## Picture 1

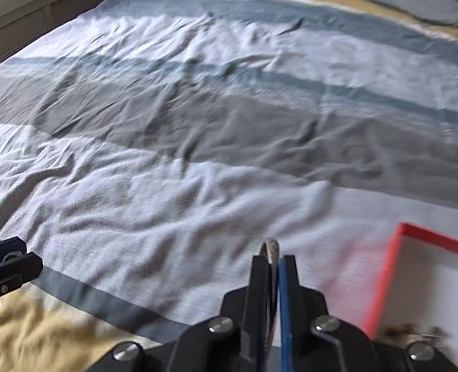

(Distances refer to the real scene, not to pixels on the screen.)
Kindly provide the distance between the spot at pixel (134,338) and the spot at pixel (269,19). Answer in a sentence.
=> The vector from the spot at pixel (134,338) to the spot at pixel (269,19) has a length of 84.6cm.
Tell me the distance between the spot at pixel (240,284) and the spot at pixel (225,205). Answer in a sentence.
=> The spot at pixel (240,284) and the spot at pixel (225,205) sit about 8.4cm from each other.
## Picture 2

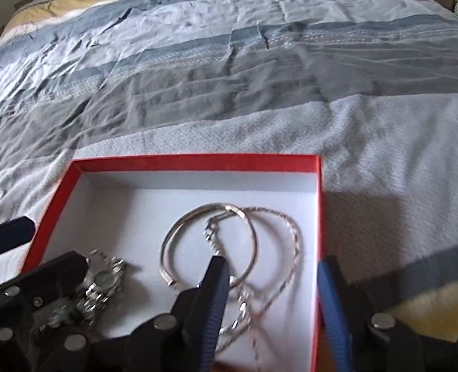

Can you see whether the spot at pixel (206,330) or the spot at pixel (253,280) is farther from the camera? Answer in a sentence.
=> From the camera's viewpoint, the farther of the spot at pixel (206,330) and the spot at pixel (253,280) is the spot at pixel (253,280).
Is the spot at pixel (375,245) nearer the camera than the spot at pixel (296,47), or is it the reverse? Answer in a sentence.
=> Of the spot at pixel (296,47) and the spot at pixel (375,245), the one nearer the lens is the spot at pixel (375,245).
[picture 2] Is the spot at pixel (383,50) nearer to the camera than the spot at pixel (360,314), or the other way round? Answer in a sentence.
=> Checking the spot at pixel (360,314) against the spot at pixel (383,50), the one with less depth is the spot at pixel (360,314).
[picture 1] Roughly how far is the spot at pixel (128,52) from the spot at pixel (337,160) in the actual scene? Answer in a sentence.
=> As the crow flies, the spot at pixel (128,52) to the spot at pixel (337,160) is 52.3cm.
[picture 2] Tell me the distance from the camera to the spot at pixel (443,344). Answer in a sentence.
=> The camera is separated from the spot at pixel (443,344) by 6.2cm.
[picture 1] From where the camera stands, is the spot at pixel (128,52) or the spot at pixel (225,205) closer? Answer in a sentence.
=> Of the two, the spot at pixel (128,52) and the spot at pixel (225,205), the one nearest the camera is the spot at pixel (225,205).
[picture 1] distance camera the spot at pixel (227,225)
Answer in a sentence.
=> The depth of the spot at pixel (227,225) is 28.4cm.
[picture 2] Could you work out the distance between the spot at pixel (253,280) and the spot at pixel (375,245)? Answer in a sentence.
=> From the spot at pixel (253,280) to the spot at pixel (375,245) it is 8.1cm.
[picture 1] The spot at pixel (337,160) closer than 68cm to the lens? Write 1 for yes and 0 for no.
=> 1
